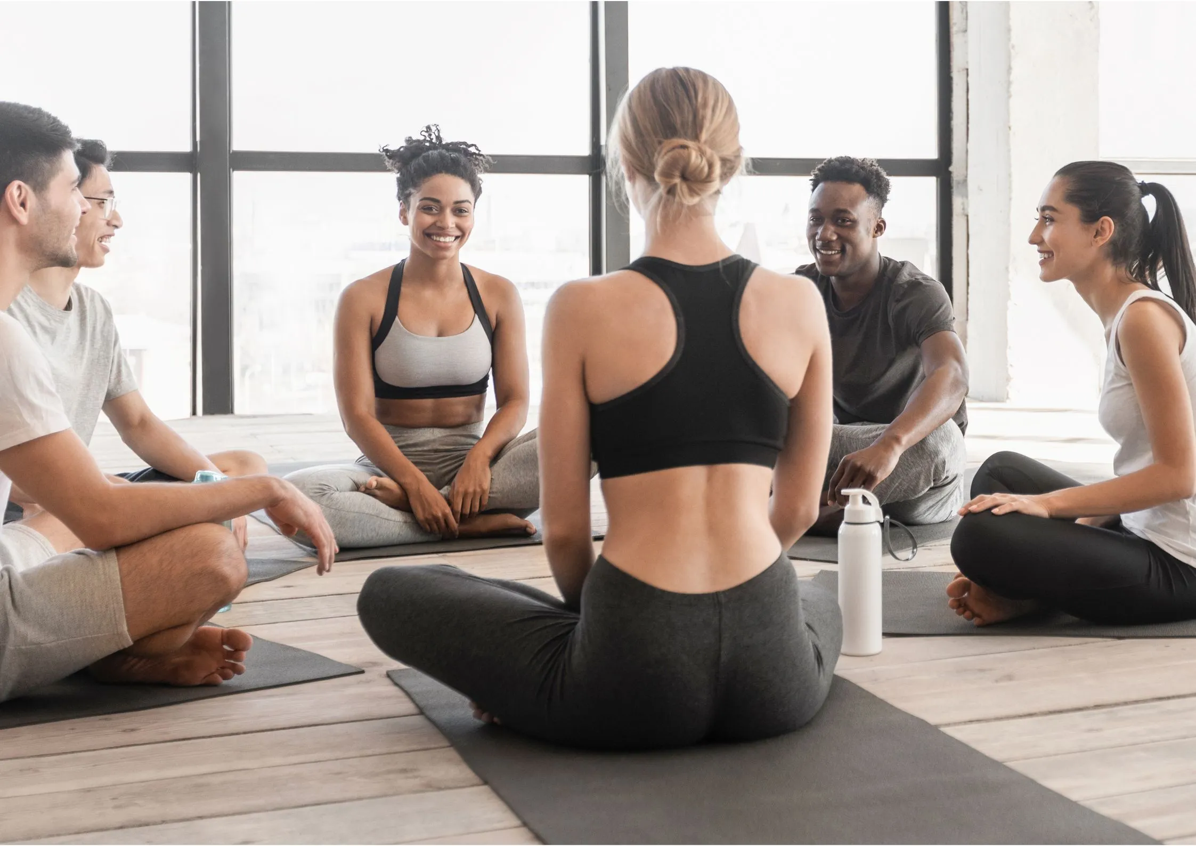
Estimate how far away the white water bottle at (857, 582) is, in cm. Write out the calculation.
Opposite edges: (861, 488), (858, 656)
True size ≈ 26.4 cm
Size in pixels = √((861 - 858)² + (656 - 488)²) = 168 px
Focal length ≈ 1200 px
Distance from the camera = focal length × true size / size in pixels = 1200 × 26.4 / 168 = 188.6 cm
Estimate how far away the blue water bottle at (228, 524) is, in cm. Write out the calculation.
Opposite edges: (210, 470), (221, 613)
True size ≈ 23.6 cm
Size in pixels = √((221 - 210)² + (613 - 470)²) = 143 px
Distance from the camera = focal length × true size / size in pixels = 1200 × 23.6 / 143 = 198.0 cm
